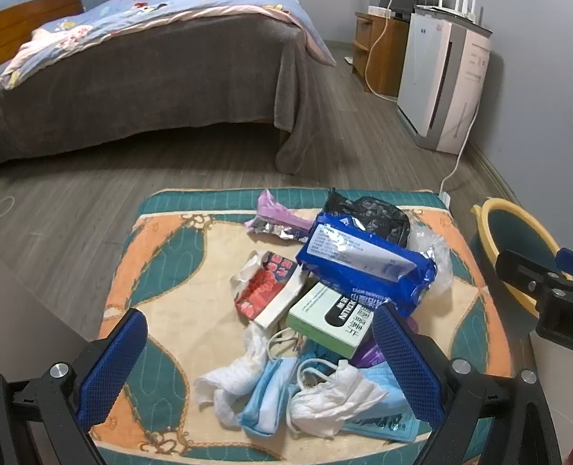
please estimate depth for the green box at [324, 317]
By my estimate, the green box at [324, 317] is 9.6 in from the camera.
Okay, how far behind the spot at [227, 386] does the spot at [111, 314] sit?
The spot at [111, 314] sits deeper in the scene than the spot at [227, 386], by 2.5 in.
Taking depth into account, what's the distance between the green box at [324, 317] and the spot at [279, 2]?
The spot at [279, 2] lies at a distance from the green box at [324, 317] of about 33.0 in.
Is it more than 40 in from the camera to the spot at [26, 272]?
No
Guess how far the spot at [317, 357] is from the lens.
In camera coordinates, the spot at [317, 357] has a depth of 9.8 in.
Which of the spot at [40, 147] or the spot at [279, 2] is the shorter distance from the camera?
Looking at the spot at [40, 147] and the spot at [279, 2], what sits nearer the lens is the spot at [279, 2].
